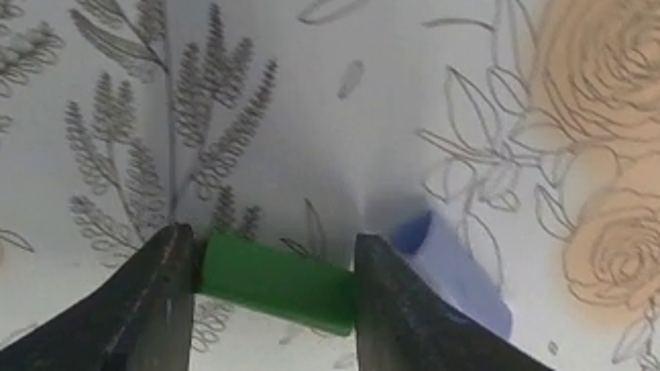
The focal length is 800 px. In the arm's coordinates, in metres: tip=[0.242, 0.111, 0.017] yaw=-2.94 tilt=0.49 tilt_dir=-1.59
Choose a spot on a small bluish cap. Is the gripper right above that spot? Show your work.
Small bluish cap: pixel (424, 239)
Where the gripper would land: (272, 252)
Gap right in the picture: about 0.029 m
Gap up in the picture: about 0.002 m
Picture right, in the arm's axes = (cos(yaw), sin(yaw)) = (cos(-2.94), sin(-2.94)) = (-0.980, -0.200)
Picture up, in the arm's axes = (-sin(yaw), cos(yaw)) = (0.200, -0.980)
Move = gap right * picture right + gap up * picture up = 0.029 * (-0.980, -0.200) + 0.002 * (0.200, -0.980) = (-0.028, -0.008) m
Goal = tip + move = (0.242, 0.111) + (-0.028, -0.008) = (0.214, 0.103) m
Length of the move = sqrt((-0.028)^2 + (-0.008)^2) = 0.029 m
Lined up (within 0.02 m)? 0.029 >= 0.02, so no
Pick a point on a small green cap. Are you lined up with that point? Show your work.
Small green cap: pixel (288, 286)
Where the gripper would land: (272, 252)
Gap right in the picture: about 0.003 m
Gap up in the picture: about -0.005 m
Picture right, in the arm's axes = (cos(yaw), sin(yaw)) = (cos(-2.94), sin(-2.94)) = (-0.980, -0.200)
Picture up, in the arm's axes = (-sin(yaw), cos(yaw)) = (0.200, -0.980)
Move = gap right * picture right + gap up * picture up = 0.003 * (-0.980, -0.200) + (-0.005) * (0.200, -0.980) = (-0.004, 0.004) m
Goal = tip + move = (0.242, 0.111) + (-0.004, 0.004) = (0.238, 0.115) m
Length of the move = sqrt((-0.004)^2 + 0.004^2) = 0.006 m
Lined up (within 0.02 m)? 0.006 < 0.02, so yes
